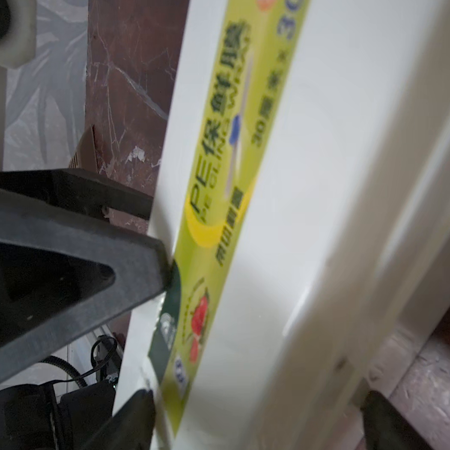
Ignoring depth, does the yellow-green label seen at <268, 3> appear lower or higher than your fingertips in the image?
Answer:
Higher
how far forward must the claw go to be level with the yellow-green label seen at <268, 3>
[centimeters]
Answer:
0.5cm
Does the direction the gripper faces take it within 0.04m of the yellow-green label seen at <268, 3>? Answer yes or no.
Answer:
No
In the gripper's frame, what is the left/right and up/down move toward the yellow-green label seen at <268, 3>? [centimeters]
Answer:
Right 0.2cm, then up 10.1cm
